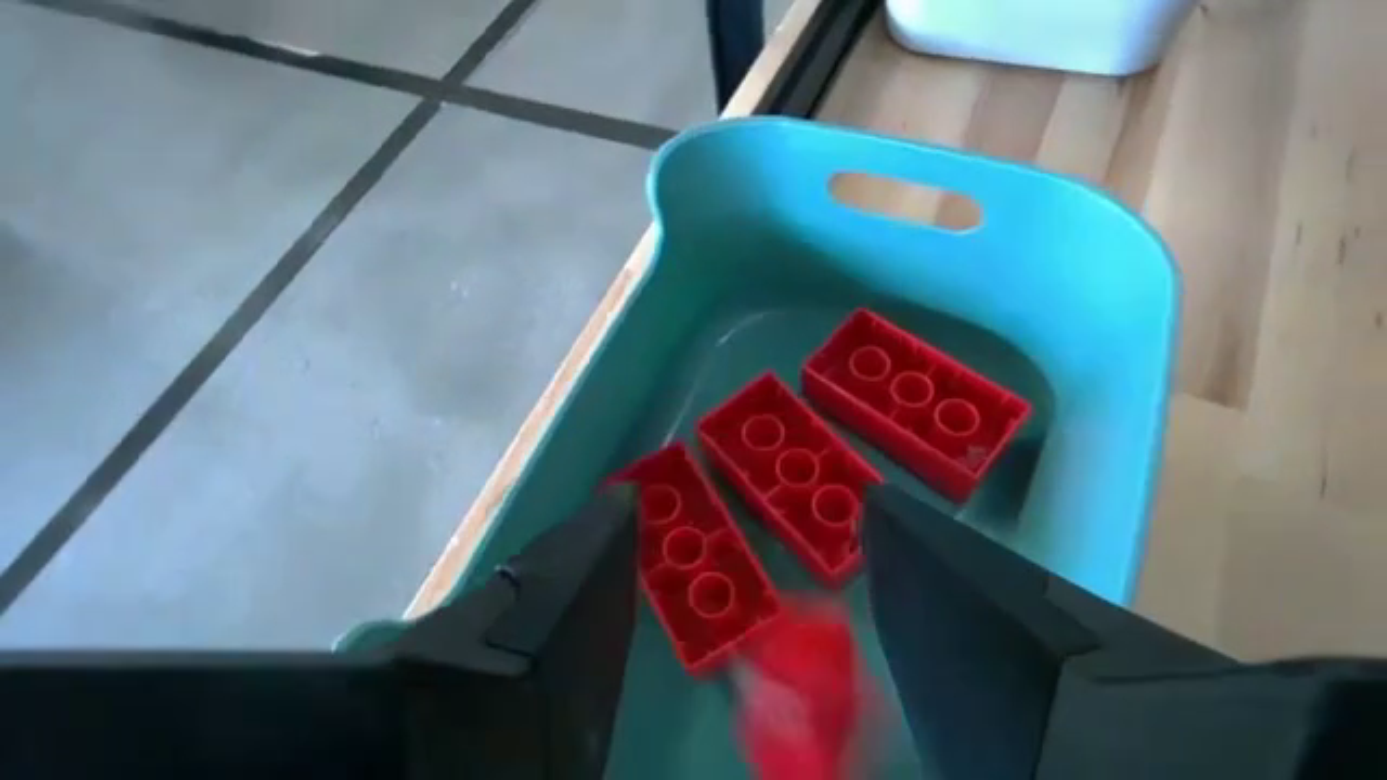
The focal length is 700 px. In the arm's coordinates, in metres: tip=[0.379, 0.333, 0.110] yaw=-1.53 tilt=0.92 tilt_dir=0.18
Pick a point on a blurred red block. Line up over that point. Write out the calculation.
Blurred red block: pixel (792, 683)
Spot straight below the gripper: (802, 655)
Gap right in the picture: about -0.003 m
Gap up in the picture: about -0.008 m
Picture right, in the arm's axes = (cos(yaw), sin(yaw)) = (cos(-1.53), sin(-1.53)) = (0.041, -0.999)
Picture up, in the arm's axes = (-sin(yaw), cos(yaw)) = (0.999, 0.041)
Move = gap right * picture right + gap up * picture up = -0.003 * (0.041, -0.999) + (-0.008) * (0.999, 0.041) = (-0.008, 0.003) m
Target = tip + move = (0.379, 0.333) + (-0.008, 0.003) = (0.371, 0.336) m
Distance to move = sqrt((-0.008)^2 + 0.003^2) = 0.009 m
Already lined up (within 0.02 m)? 0.009 < 0.02, so yes
